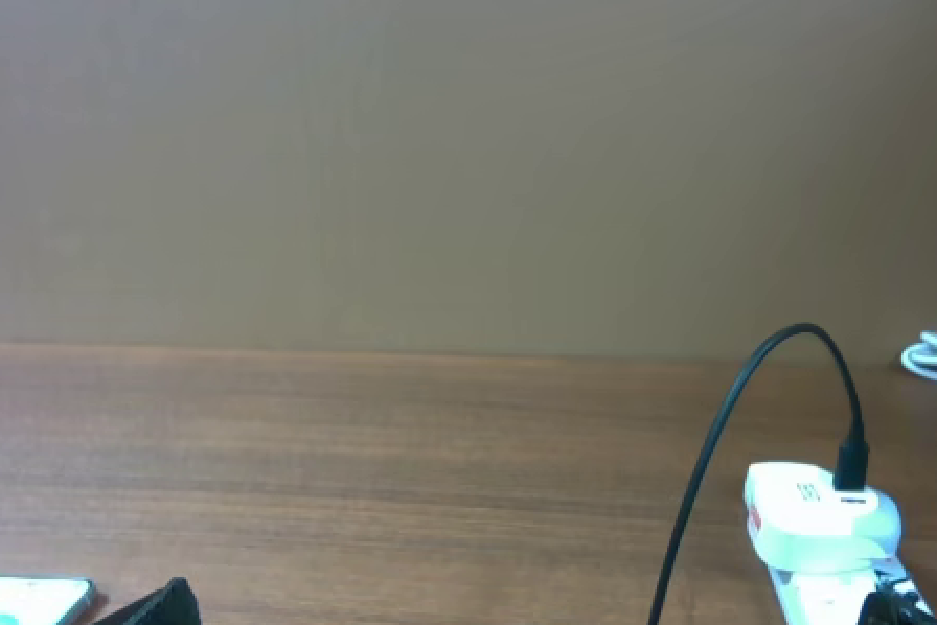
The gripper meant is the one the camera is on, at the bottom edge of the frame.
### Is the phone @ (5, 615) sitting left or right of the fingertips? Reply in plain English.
Horizontally, the phone @ (5, 615) is offset from the gripper to the left.

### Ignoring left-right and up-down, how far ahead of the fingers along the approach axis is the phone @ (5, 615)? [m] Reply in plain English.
Looking down the gripper's axis, the fingertips are behind the phone @ (5, 615) by 0.178 m.

